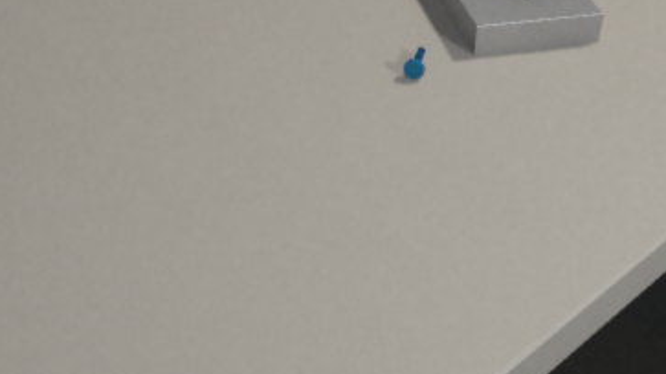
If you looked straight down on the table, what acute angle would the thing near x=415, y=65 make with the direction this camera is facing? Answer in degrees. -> 15°
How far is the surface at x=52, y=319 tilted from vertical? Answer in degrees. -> 90°
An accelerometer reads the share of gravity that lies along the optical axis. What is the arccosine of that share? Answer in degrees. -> 50°
